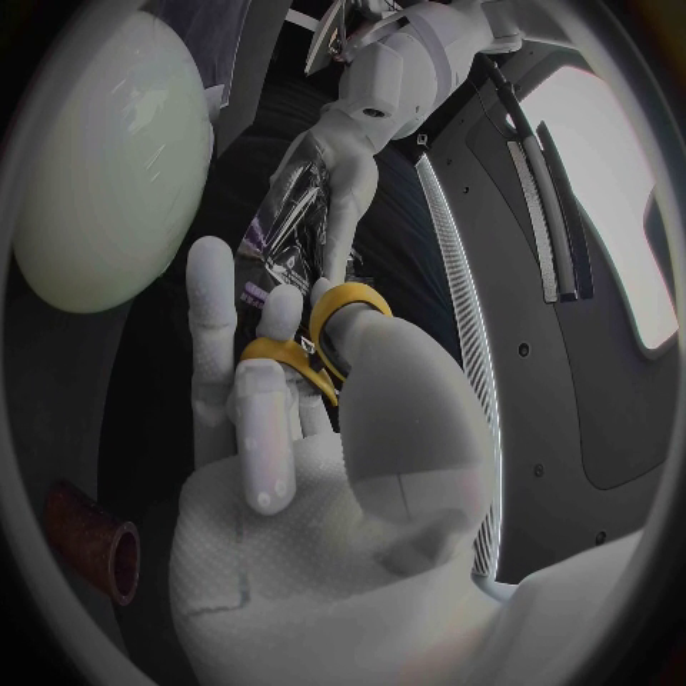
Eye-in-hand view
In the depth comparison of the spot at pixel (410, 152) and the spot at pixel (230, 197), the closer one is the spot at pixel (230, 197).
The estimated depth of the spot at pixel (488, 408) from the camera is 106.2 centimeters.
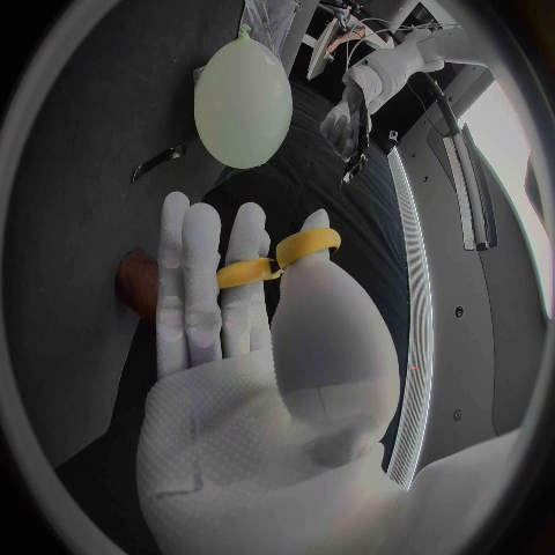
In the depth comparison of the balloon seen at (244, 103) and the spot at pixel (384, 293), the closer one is the balloon seen at (244, 103).
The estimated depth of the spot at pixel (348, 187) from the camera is 123.6 centimeters.
